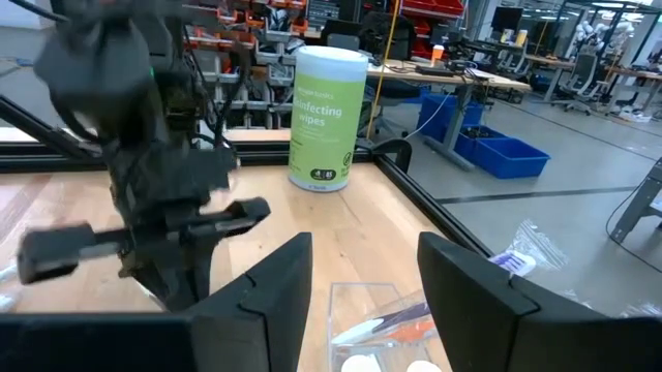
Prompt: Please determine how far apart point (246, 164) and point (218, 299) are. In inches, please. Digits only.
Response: 22

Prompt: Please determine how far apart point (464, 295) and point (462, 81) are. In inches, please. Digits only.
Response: 105

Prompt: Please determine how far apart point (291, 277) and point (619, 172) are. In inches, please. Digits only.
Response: 171

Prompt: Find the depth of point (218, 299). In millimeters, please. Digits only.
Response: 63

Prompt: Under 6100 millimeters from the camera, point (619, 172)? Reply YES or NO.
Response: YES.

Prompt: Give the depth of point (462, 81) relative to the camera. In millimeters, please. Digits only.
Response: 2436

